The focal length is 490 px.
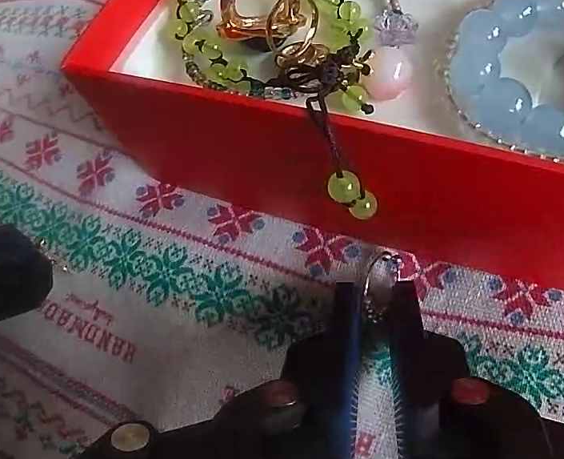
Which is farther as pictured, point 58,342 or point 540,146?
point 58,342

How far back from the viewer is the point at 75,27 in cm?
19.1

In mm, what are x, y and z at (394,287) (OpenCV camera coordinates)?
(27, 14, 116)

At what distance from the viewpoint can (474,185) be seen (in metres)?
0.082

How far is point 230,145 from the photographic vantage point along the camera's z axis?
0.359ft

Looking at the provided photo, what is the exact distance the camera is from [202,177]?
138 mm

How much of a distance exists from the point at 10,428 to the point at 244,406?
0.102 meters

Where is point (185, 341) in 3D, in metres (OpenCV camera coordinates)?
(-0.027, 0.031, 0.133)

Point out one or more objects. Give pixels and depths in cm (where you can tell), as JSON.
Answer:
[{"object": "green bead bracelet", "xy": [208, 36]}, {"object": "small silver earring", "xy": [381, 268], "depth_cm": 12.8}, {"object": "red box", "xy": [454, 225], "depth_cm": 10.0}, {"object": "blue bead bracelet", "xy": [502, 88]}]

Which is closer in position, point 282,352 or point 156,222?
point 282,352

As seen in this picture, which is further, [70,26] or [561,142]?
[70,26]

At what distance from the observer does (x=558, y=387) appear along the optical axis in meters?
0.101

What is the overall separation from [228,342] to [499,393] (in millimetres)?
74

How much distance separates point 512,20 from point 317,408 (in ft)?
0.320

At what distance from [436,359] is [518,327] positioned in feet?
0.116

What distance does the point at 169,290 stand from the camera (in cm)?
14.0

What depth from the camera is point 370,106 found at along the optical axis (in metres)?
0.105

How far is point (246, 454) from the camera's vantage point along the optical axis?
0.232 ft
